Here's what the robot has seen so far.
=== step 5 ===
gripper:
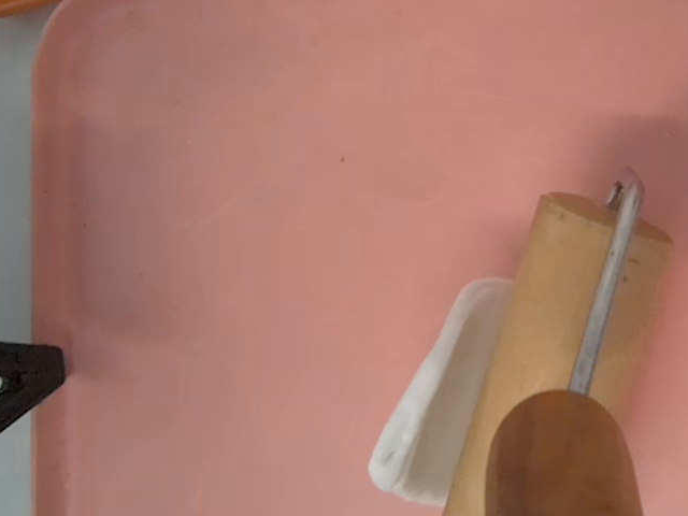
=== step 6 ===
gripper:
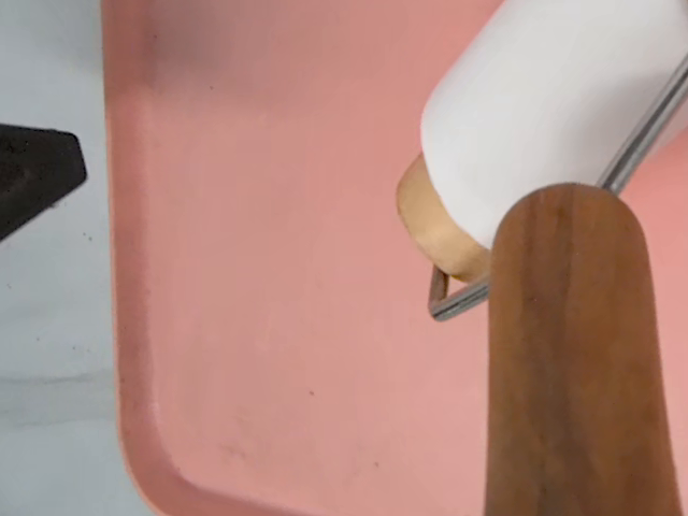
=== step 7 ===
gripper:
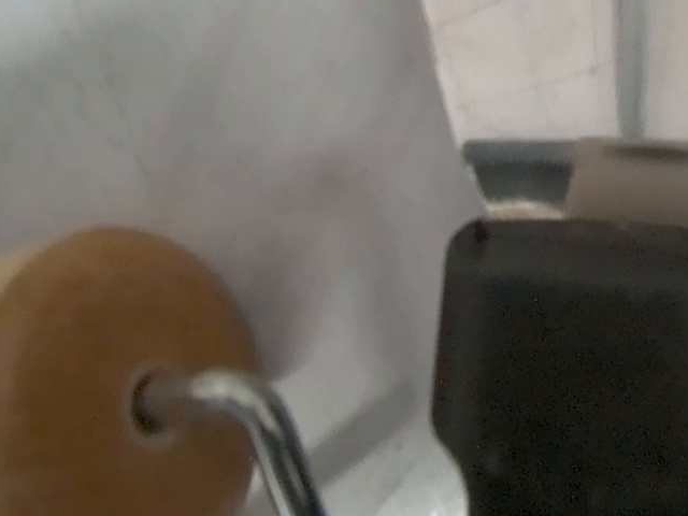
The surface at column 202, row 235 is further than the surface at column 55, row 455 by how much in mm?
24 mm
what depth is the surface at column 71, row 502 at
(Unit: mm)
85 mm
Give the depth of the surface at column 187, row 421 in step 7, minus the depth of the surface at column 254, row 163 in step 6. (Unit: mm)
-203 mm
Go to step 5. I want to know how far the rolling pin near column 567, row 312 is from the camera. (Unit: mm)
166 mm
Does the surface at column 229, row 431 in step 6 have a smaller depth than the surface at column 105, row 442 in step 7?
no
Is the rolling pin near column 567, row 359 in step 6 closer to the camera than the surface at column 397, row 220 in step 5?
yes
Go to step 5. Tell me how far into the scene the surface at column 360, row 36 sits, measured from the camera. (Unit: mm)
269 mm
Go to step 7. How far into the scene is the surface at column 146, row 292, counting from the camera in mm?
94 mm
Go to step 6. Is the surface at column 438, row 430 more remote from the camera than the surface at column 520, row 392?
yes
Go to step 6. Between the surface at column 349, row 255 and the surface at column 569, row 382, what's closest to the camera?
the surface at column 569, row 382
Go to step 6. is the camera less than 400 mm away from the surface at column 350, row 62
yes
